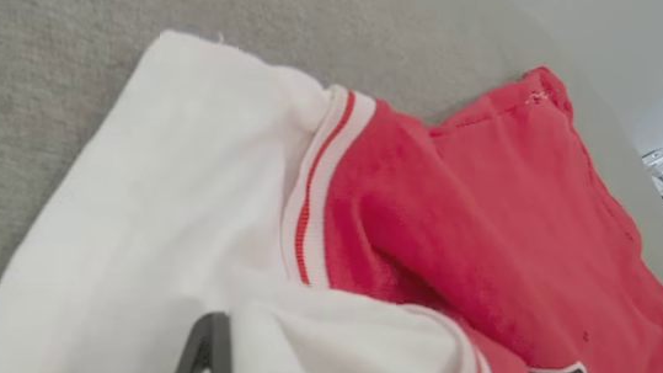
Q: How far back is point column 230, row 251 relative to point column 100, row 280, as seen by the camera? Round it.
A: approx. 1 in
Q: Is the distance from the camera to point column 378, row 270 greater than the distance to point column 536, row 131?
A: no
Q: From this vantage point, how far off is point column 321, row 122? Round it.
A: approx. 7 in
